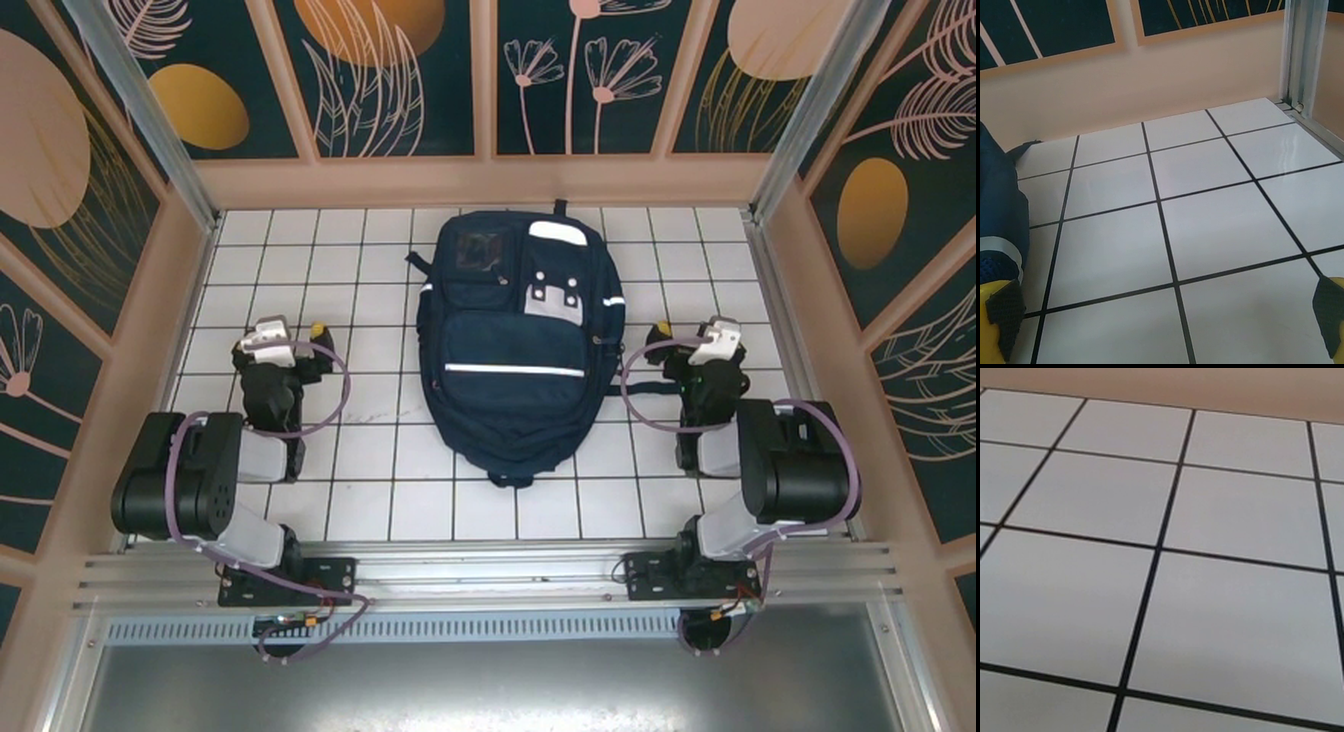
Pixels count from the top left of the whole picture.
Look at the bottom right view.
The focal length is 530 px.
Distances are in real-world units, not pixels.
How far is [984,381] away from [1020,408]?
2.97 inches

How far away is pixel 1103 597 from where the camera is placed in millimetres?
280

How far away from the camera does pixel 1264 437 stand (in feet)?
1.401

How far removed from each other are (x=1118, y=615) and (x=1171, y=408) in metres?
0.254

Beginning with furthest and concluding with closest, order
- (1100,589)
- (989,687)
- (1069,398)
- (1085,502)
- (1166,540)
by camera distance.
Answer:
(1069,398) → (1085,502) → (1166,540) → (1100,589) → (989,687)

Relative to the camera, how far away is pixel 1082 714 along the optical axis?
226 millimetres

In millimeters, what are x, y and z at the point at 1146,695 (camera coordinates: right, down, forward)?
(-7, 63, 235)

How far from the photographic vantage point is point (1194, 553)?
0.311 metres

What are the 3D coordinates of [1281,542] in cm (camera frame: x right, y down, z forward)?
(7.2, -0.5, 32.1)

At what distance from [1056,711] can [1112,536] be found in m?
0.122

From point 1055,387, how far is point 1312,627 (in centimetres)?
34.3

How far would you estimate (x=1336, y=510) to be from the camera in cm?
35.1

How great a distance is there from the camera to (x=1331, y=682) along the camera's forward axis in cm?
24.4

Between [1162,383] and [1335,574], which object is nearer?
[1335,574]

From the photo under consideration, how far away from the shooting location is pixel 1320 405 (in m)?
0.464

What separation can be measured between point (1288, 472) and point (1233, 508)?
0.220 ft

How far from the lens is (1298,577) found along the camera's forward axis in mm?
298

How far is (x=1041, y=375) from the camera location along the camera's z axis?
48.4 cm

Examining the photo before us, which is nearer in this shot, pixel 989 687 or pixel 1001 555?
pixel 989 687

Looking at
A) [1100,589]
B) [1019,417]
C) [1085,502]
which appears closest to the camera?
[1100,589]

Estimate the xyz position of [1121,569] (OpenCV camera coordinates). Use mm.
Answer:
(-23, 10, 297)

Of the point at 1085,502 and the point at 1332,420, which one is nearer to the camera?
the point at 1085,502

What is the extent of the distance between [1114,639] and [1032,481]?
0.510ft
